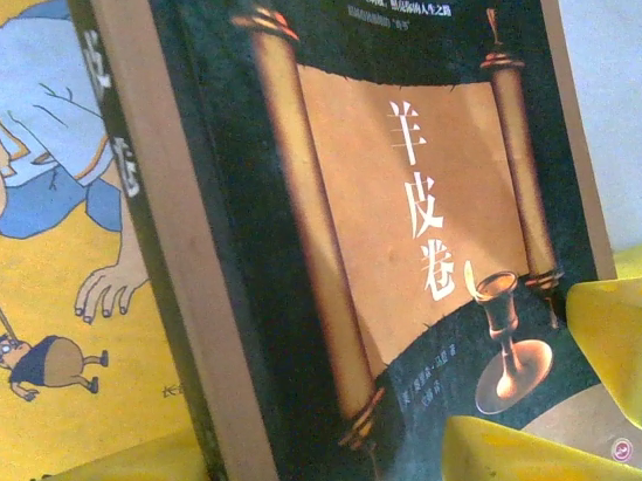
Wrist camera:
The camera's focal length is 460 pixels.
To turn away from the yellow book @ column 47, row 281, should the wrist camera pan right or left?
right
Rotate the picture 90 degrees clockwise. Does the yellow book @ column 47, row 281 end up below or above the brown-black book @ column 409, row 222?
above
